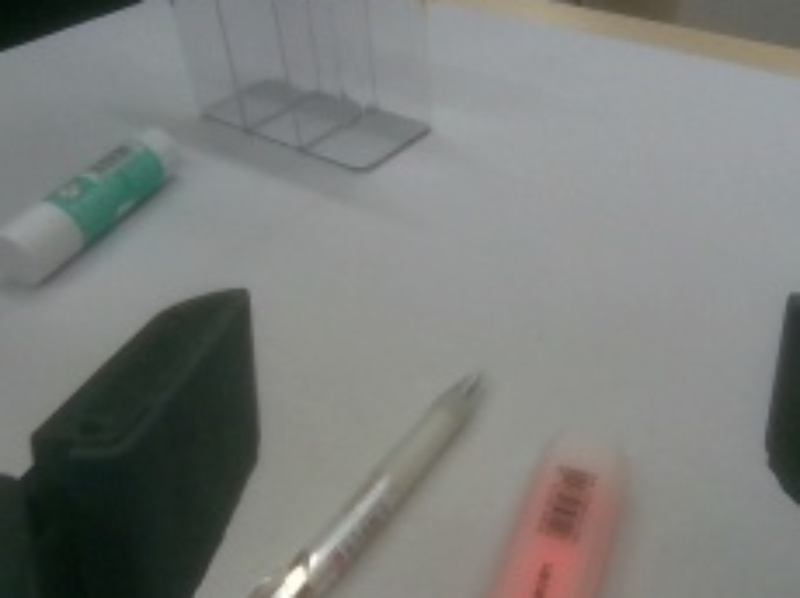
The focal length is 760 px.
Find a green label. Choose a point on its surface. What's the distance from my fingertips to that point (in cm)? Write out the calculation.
Where the fingertips would meet: pixel (504, 329), depth ~ 11.2 cm
Green label: pixel (99, 196), depth ~ 32.7 cm
Ahead = object depth - fingertip depth = 32.7 - 11.2 = 21.5 cm
Right of the fingertips ~ -15.8 cm
Down from the fingertips ~ -4.5 cm
Straight-line distance = sqrt(ahead**2 + right**2 + down**2) = sqrt(21.5**2 + (-15.8)**2 + (-4.5)**2) = 27.1 cm
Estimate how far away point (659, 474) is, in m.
0.227
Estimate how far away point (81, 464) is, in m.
0.063
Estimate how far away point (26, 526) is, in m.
0.061
